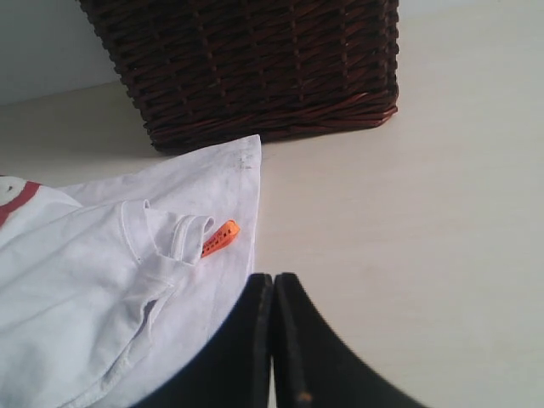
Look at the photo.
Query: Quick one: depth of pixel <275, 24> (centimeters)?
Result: 37.9 centimeters
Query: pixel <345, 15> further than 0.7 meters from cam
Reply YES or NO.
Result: NO
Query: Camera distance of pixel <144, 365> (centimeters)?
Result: 28.7 centimeters
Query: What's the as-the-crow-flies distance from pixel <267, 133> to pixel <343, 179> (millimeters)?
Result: 113 millimeters
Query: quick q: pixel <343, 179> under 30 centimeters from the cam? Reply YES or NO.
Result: NO
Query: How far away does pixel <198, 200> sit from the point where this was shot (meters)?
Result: 0.404 meters
